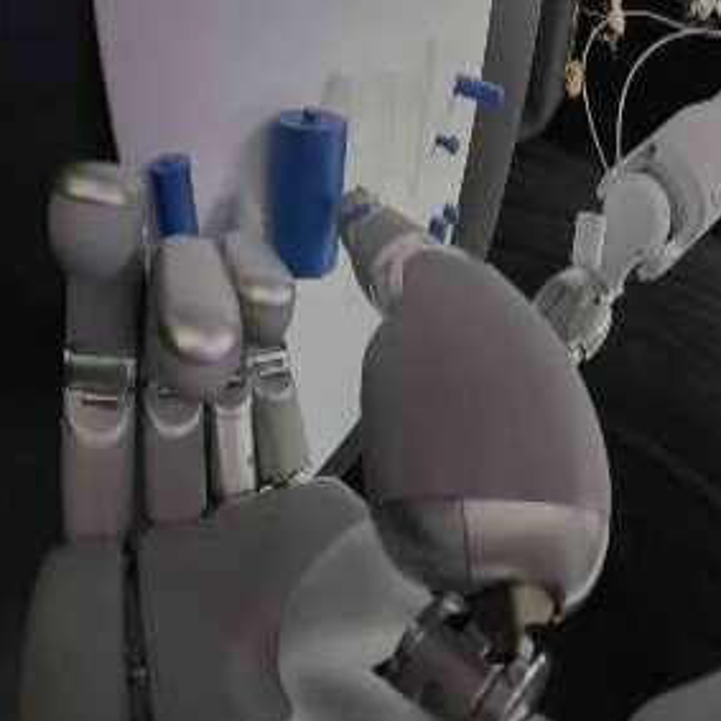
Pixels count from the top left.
depth from camera for point [146, 52]
Round it. -> roughly 3 inches
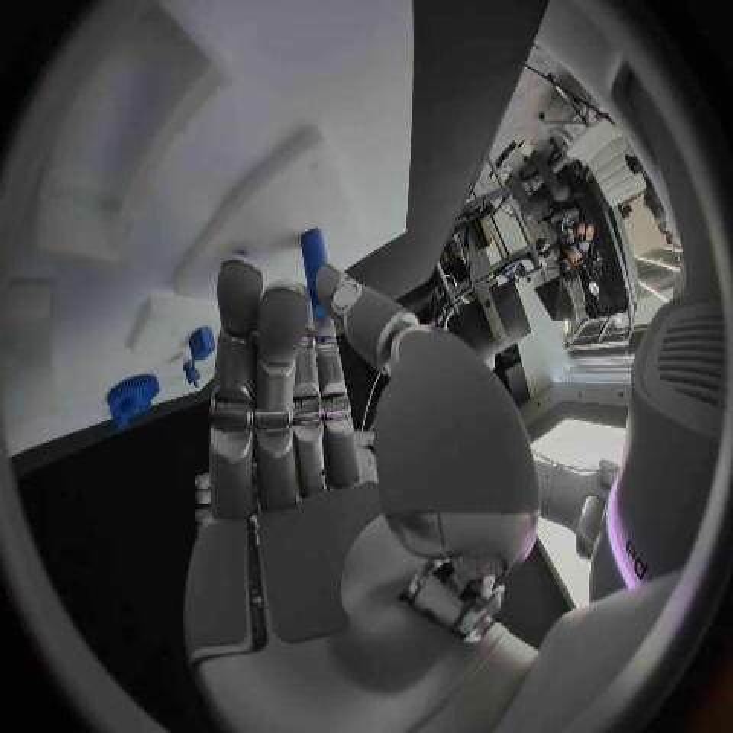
depth from camera for point [353, 138]
Round it. -> roughly 3 inches
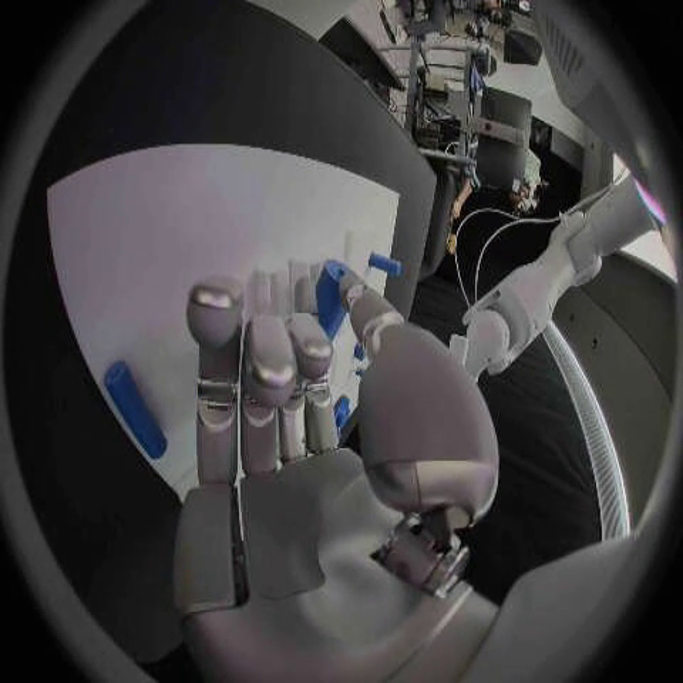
depth from camera for point [170, 306]
Round it. -> roughly 3 inches
